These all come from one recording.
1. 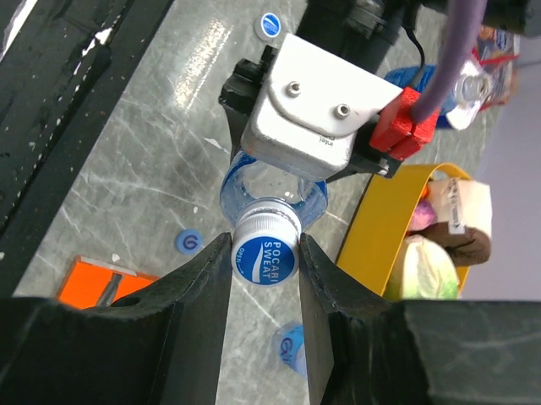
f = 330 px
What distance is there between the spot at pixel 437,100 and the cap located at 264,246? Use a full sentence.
The estimated distance from the cap located at 264,246 to the spot at pixel 437,100 is 81 mm.
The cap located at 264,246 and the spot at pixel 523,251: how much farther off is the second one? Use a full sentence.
Along the viewing axis, the spot at pixel 523,251 lies beyond the cap located at 264,246 by 504 mm.
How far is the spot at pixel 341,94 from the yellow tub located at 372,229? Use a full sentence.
The spot at pixel 341,94 and the yellow tub located at 372,229 sit about 422 mm from each other.
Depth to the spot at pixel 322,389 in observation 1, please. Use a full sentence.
The camera depth at the spot at pixel 322,389 in observation 1 is 77 mm.
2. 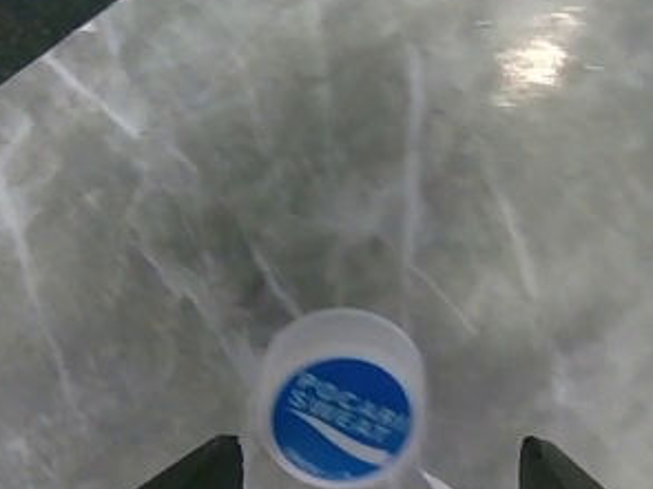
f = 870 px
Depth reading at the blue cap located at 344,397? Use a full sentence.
From where the picture was taken, the blue cap located at 344,397 is about 146 mm away.
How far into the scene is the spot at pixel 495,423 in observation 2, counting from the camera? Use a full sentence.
The distance from the camera to the spot at pixel 495,423 in observation 2 is 165 mm.
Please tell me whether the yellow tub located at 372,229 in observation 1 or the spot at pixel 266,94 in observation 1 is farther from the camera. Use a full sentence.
Between the yellow tub located at 372,229 in observation 1 and the spot at pixel 266,94 in observation 1, the one lying at greater depth is the yellow tub located at 372,229 in observation 1.
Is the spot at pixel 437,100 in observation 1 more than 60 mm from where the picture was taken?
Yes.
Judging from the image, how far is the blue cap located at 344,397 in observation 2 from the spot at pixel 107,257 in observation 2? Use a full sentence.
As the crow flies, the blue cap located at 344,397 in observation 2 to the spot at pixel 107,257 in observation 2 is 48 mm.
